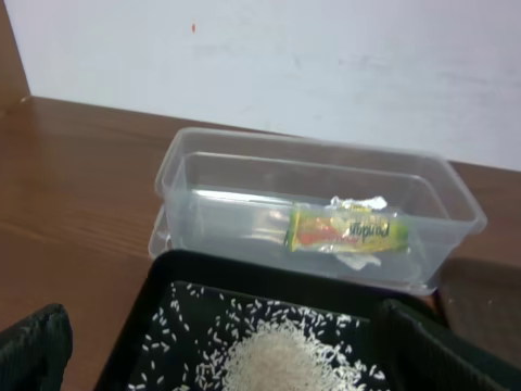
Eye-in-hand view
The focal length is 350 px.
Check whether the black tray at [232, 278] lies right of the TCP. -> Yes.
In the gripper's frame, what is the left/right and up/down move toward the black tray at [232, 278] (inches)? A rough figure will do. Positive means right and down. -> [1, 6]
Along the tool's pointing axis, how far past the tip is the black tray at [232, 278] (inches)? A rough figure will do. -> 9
